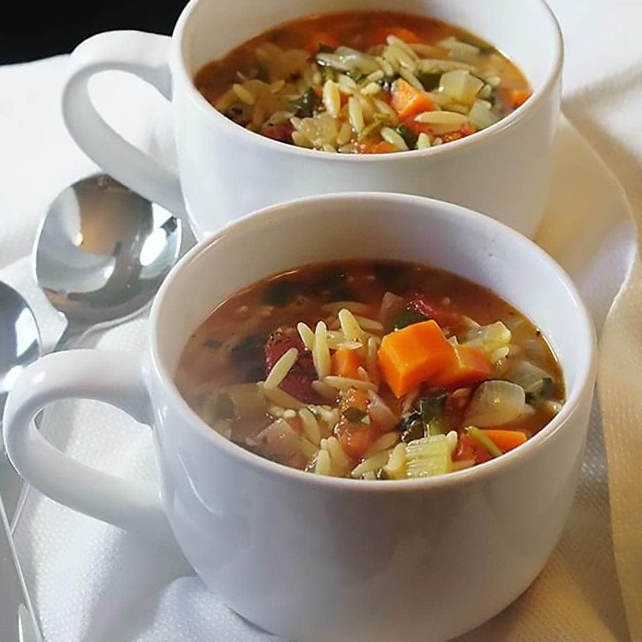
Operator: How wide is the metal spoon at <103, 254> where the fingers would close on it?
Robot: 4.1 centimetres
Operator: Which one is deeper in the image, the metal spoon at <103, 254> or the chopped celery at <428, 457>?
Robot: The metal spoon
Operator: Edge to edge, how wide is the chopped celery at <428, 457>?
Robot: 1.1 centimetres
